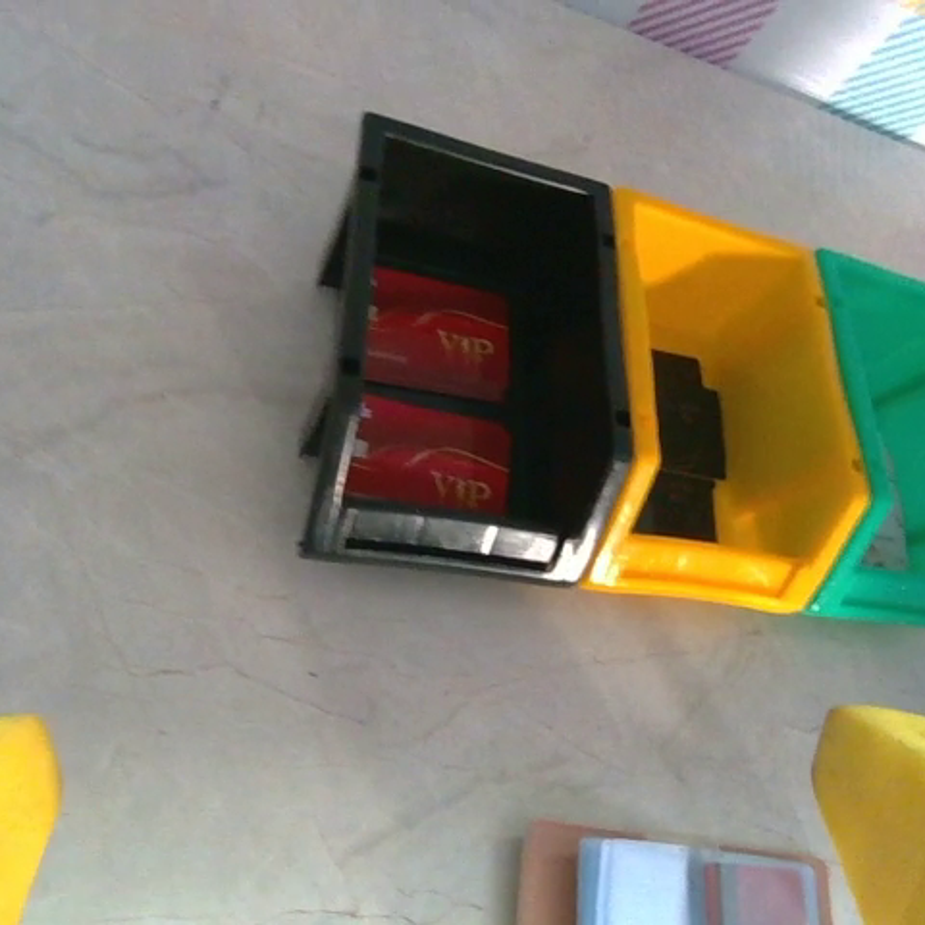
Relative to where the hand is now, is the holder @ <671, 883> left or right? right
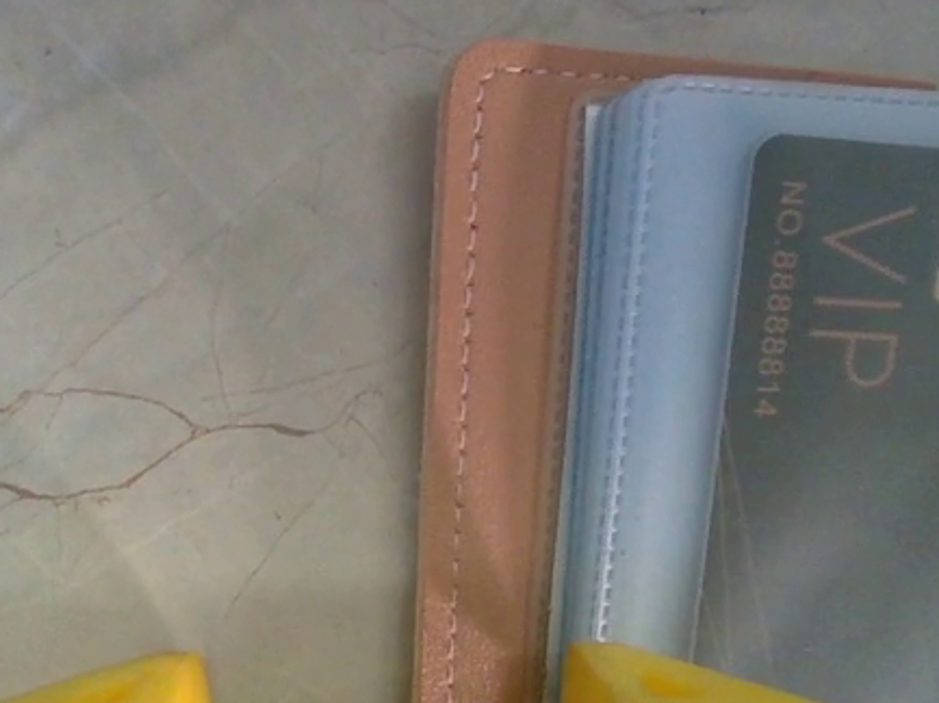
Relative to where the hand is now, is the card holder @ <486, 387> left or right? right
